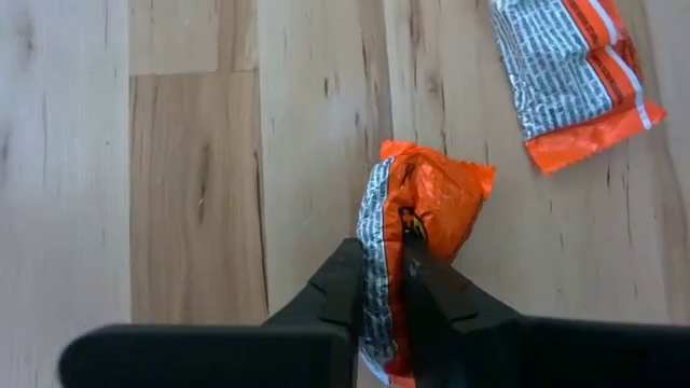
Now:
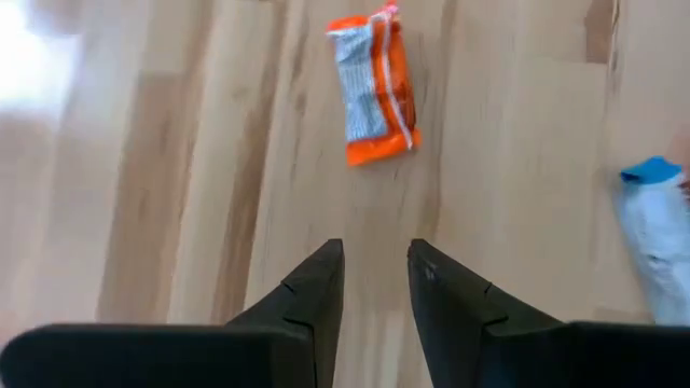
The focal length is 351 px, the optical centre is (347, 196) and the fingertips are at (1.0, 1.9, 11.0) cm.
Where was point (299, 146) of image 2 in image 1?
[447, 144]
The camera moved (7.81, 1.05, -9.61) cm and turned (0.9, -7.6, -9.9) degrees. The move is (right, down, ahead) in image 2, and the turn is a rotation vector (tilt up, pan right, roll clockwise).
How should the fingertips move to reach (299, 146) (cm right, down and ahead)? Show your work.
In image 1: (447, 144)
Lens distortion: small
Without the rotation = (447, 144) rotated by (-0.9, 7.6, 9.9) degrees = (507, 170)
Parallax in x = 507 - 299 = 208 px
Pixels from centre = 507 - 347 = 160 px
Depth = (focal length * move right - pixels from centre * move ahead) / parallax = (351 * 7.81 - 160 * (-9.61)) / 208 = (2741.31 - (-1537.6)) / 208 = 4278.91 / 208 = 20.6 cm
Right of the camera = (x - centre x) * depth / focal length = (299 - 347) * 20.6 / 351 = -2.8 cm
Down from the camera = (y - centre y) * depth / focal length = (146 - 196) * 20.6 / 351 = -2.9 cm
Offset = (right, down, depth) - fingertips = (-2.8, -2.9, 20.6) - (1.0, 1.9, 11.0) = (-3.8, -4.8, 9.6) cm
Between the fingers? no
